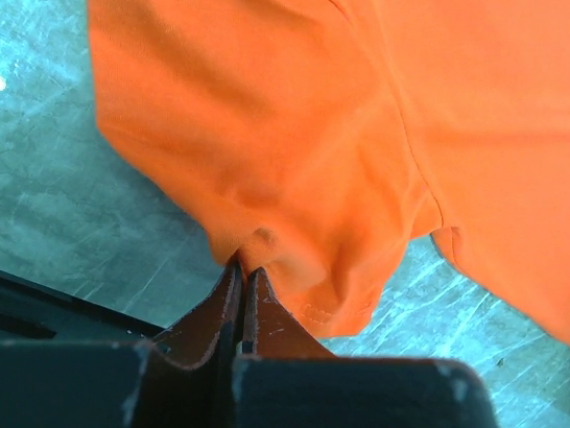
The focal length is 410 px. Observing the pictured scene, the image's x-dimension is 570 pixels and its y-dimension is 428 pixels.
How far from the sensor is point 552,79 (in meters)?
0.23

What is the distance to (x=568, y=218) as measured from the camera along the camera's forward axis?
11.59 inches

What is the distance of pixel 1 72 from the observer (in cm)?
11.8

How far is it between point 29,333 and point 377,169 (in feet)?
0.55

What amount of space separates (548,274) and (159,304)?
29.3 cm

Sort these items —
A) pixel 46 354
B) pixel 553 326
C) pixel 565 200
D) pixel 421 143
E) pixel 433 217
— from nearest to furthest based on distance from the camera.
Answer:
pixel 46 354, pixel 421 143, pixel 433 217, pixel 565 200, pixel 553 326

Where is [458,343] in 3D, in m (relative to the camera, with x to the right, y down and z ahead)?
(0.131, 0.098, 0.309)

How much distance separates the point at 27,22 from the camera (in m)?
0.12

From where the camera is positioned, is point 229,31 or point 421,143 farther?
point 421,143

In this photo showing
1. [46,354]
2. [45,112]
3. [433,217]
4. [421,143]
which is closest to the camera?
[46,354]

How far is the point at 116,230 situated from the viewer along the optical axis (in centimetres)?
15.4

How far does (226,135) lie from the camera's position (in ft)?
0.51

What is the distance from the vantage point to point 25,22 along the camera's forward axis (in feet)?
0.38

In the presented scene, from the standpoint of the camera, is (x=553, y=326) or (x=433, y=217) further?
(x=553, y=326)

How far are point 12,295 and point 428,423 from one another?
0.16 meters

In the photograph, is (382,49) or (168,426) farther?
(382,49)

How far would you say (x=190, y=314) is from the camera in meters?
0.10

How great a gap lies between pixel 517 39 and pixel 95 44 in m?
0.19

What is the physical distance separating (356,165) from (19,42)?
137 millimetres

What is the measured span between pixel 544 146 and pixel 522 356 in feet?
0.70

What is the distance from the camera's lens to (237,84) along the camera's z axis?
0.493 ft

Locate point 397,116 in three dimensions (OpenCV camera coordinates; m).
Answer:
(0.052, -0.045, 0.194)

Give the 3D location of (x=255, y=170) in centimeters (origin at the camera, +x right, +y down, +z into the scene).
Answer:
(-1.2, -1.7, 16.6)
